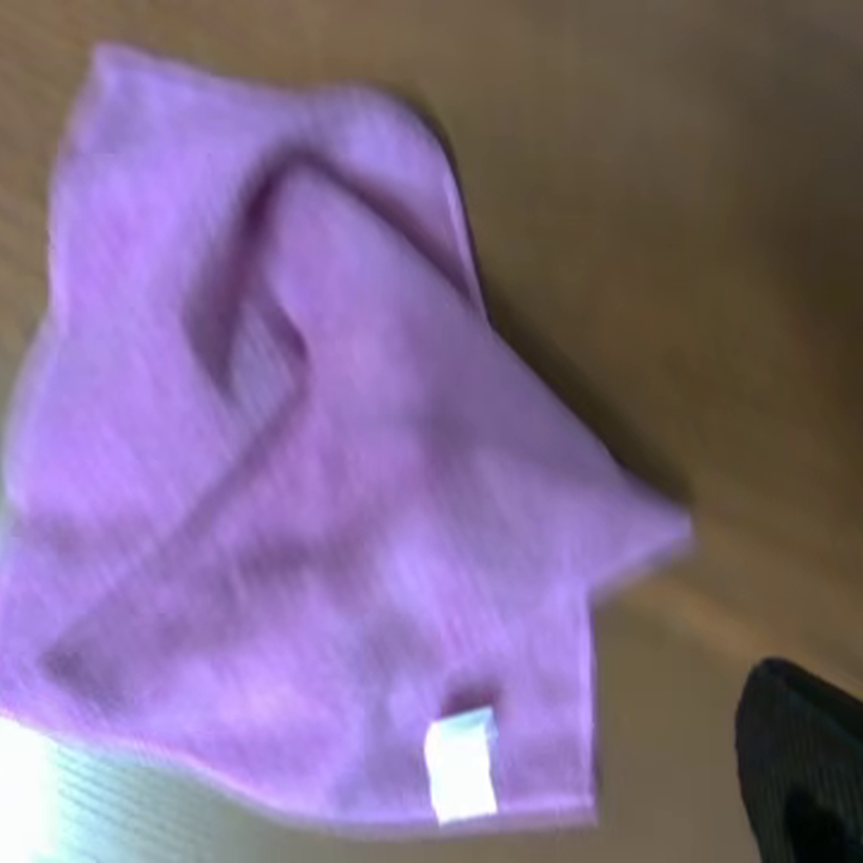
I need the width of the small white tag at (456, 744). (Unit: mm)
22
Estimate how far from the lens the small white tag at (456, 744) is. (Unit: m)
0.26
